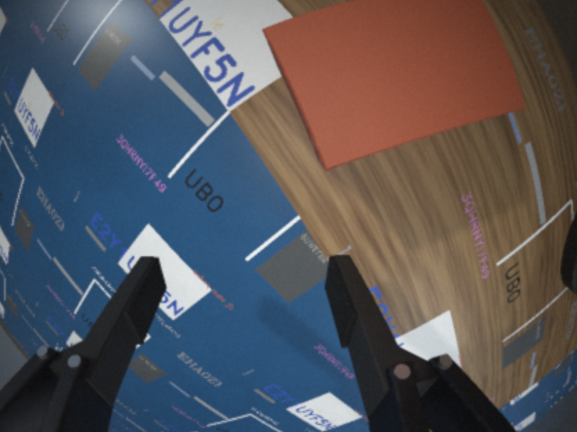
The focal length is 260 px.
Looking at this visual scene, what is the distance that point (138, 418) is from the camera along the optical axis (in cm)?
23.5

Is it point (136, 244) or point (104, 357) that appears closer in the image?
point (104, 357)

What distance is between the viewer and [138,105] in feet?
0.419

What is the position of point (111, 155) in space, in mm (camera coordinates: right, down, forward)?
(-114, -42, 137)

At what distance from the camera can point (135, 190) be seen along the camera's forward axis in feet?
0.468

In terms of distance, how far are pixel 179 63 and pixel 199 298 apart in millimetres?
150

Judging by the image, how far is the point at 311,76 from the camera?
7.4cm

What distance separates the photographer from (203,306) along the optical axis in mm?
162

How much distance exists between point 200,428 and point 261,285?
0.768ft

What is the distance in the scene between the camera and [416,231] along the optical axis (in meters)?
0.137

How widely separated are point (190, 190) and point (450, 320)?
196 millimetres

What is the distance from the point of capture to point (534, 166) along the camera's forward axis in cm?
11.7

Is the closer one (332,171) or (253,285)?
(332,171)

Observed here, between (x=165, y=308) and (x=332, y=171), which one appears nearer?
(x=332, y=171)

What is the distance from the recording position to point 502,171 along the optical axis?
122 millimetres

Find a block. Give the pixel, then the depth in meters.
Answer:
(393,69), 0.071 meters

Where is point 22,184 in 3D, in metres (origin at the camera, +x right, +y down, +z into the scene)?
(-0.247, -0.036, 0.148)

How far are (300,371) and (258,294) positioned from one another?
7.8cm
